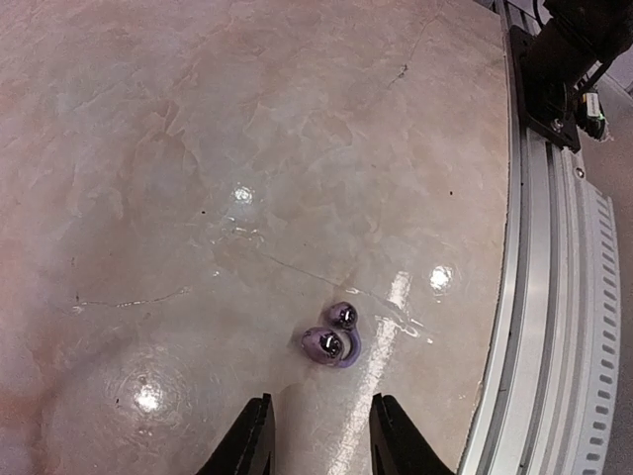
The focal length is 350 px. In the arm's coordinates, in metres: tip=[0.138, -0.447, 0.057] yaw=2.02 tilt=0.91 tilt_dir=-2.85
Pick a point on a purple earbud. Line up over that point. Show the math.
Purple earbud: pixel (321, 343)
Spot straight below the gripper: (299, 405)
Gap right in the picture ≈ 0.009 m
Gap up in the picture ≈ 0.026 m
Picture right, in the arm's axes = (cos(yaw), sin(yaw)) = (cos(2.02), sin(2.02)) = (-0.434, 0.901)
Picture up, in the arm's axes = (-sin(yaw), cos(yaw)) = (-0.901, -0.434)
Move = gap right * picture right + gap up * picture up = 0.009 * (-0.434, 0.901) + 0.026 * (-0.901, -0.434) = (-0.027, -0.003) m
New position = tip + move = (0.138, -0.447) + (-0.027, -0.003) = (0.111, -0.450) m
Distance to move = sqrt((-0.027)^2 + (-0.003)^2) = 0.027 m
Lined up before moving (within 0.02 m)? 0.027 >= 0.02, so no
